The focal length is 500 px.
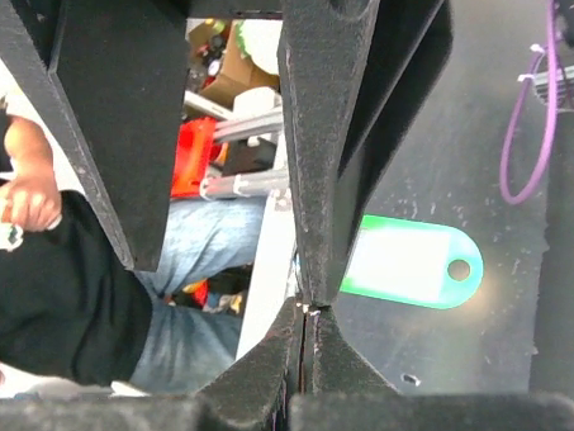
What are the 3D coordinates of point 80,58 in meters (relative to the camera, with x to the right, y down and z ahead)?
(-0.047, -0.035, 0.119)

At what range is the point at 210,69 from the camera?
210.3cm

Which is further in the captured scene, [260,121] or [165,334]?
[165,334]

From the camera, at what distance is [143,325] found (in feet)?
3.507

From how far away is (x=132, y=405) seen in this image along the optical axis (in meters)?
0.034

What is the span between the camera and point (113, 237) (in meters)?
0.140

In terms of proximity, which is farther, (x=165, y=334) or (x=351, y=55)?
(x=165, y=334)

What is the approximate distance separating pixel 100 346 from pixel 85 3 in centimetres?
103.0

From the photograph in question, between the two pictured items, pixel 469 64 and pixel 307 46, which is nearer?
pixel 307 46

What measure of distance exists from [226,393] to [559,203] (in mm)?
483

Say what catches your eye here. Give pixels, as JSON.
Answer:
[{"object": "green key tag", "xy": [408, 264]}]

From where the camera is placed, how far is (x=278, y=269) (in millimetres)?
765

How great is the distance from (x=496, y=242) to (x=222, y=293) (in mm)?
1783

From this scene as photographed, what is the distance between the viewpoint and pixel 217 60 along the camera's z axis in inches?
82.08

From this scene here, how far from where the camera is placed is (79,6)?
4.59 inches

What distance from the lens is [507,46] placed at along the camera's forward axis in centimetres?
56.7

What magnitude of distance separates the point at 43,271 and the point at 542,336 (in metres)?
0.889

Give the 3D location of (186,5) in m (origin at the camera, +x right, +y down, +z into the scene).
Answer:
(-0.029, -0.061, 0.150)
